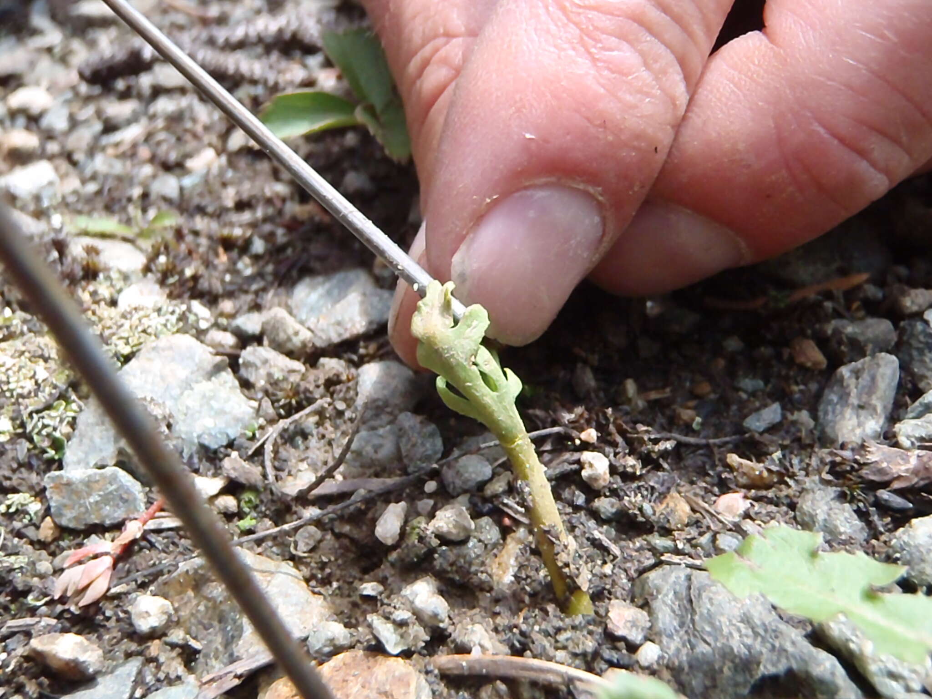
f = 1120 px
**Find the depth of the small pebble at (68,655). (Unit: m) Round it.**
about 0.10 m

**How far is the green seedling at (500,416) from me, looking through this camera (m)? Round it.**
about 0.10 m

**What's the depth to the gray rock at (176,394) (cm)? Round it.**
about 13 cm

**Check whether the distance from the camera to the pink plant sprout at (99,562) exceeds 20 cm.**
no

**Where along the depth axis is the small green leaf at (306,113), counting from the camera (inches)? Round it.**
about 6 in

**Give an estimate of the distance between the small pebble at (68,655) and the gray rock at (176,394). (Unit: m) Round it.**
about 0.03 m

